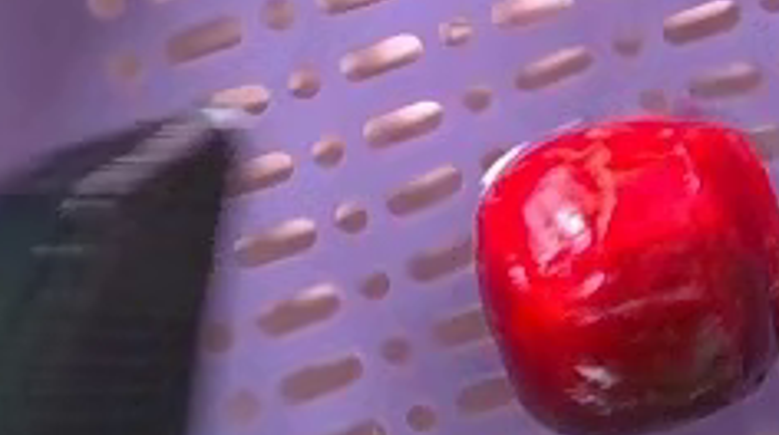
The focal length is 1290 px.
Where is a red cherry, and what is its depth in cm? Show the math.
Location: (635, 248)
Edges: (598, 127), (677, 420)
Apparent span = √((677 - 598)² + (420 - 127)²) = 303 px
Actual span ≈ 3.0 cm
Distance = focal length × actual span / apparent span = 1290 × 3.0 / 303 = 12.8 cm
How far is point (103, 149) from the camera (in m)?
0.087
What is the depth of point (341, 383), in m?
0.142
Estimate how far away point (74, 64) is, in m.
0.142
